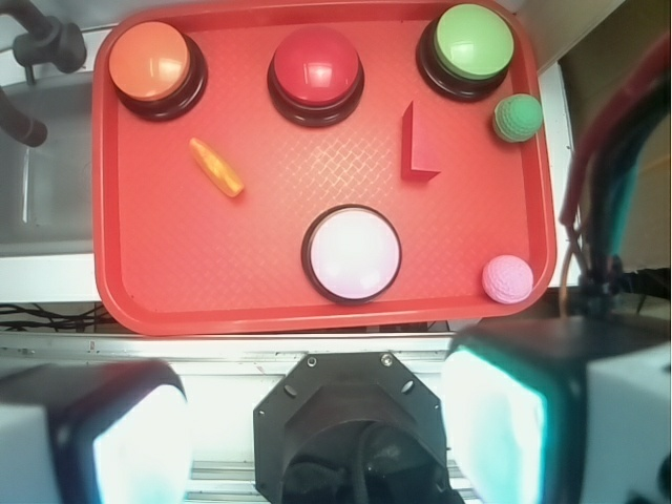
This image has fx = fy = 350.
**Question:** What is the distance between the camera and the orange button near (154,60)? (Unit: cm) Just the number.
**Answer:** 29.3

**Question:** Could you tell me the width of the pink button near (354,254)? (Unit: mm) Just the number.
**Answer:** 85

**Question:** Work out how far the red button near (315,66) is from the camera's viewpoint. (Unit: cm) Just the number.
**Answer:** 28.9

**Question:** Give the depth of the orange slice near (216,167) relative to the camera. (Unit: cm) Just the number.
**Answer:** 30.2

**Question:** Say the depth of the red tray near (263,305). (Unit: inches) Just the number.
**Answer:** 12.3

